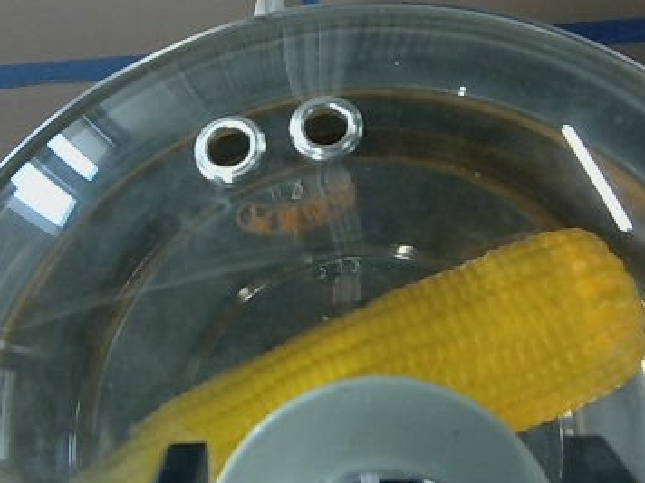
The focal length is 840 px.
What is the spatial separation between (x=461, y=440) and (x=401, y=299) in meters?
0.092

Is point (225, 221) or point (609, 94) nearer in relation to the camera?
point (609, 94)

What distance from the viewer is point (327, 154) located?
247mm

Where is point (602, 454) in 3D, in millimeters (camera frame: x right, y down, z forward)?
(48, 36, 146)

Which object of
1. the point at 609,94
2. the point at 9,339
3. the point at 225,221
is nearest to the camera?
the point at 609,94

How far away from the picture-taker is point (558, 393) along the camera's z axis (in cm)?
23.6

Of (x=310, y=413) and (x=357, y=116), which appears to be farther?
(x=357, y=116)

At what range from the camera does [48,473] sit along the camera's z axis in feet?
0.787

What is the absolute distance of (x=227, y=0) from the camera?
1.101ft

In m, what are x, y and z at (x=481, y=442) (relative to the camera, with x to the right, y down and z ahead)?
(0.029, 0.037, 0.159)

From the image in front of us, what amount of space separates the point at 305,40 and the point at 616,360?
0.404ft

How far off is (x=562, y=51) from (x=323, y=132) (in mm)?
69

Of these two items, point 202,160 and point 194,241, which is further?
point 194,241

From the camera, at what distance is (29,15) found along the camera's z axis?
1.113ft

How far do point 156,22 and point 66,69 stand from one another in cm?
4.2

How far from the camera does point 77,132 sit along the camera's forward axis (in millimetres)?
211

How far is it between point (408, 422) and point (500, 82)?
94 millimetres

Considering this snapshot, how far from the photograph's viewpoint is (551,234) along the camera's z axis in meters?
0.250

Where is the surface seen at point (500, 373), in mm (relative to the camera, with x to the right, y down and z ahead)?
(49, 36, 233)

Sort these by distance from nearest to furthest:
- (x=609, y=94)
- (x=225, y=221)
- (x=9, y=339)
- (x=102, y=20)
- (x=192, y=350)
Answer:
(x=609, y=94) → (x=9, y=339) → (x=225, y=221) → (x=192, y=350) → (x=102, y=20)

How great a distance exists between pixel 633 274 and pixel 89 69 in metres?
0.223

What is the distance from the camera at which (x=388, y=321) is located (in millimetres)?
243

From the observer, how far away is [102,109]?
0.685 feet
